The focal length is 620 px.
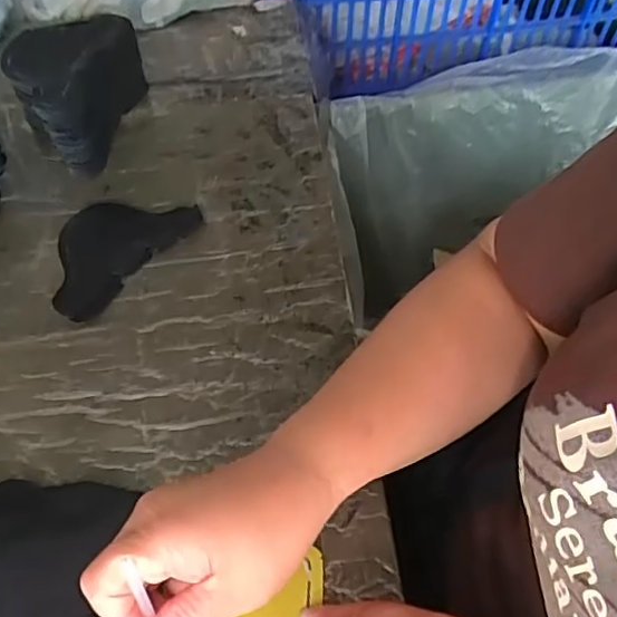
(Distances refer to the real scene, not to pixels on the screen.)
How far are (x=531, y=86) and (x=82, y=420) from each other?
0.636m

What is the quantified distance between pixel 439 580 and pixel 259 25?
22.65 inches

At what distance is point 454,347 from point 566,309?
6.0 cm

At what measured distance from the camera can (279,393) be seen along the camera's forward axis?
426 millimetres

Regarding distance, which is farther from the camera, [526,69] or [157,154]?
[526,69]

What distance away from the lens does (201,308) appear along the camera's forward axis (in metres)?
0.471

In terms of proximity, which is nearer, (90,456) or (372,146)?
(90,456)

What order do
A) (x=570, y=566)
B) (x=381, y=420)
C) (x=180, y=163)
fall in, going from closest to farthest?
(x=570, y=566) → (x=381, y=420) → (x=180, y=163)

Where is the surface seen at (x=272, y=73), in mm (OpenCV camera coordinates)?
(-37, -233, 645)

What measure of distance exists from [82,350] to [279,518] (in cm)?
23.7

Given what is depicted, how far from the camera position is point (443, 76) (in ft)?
2.547

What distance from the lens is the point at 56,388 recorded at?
0.434 meters

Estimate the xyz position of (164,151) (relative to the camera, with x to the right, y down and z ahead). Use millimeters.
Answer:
(-134, -144, 583)

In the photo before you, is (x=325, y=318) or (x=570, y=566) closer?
(x=570, y=566)

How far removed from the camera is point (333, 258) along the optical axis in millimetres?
494

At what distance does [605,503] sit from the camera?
25.3 cm

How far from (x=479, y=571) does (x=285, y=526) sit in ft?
0.484

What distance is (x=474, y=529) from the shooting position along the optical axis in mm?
377

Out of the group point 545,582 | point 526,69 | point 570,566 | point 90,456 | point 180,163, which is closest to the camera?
point 570,566

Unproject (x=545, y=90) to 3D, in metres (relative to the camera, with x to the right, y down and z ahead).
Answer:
(0.271, -0.249, 0.777)

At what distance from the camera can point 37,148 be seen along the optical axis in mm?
587

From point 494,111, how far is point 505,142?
51 millimetres

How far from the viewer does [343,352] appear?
17.67 inches
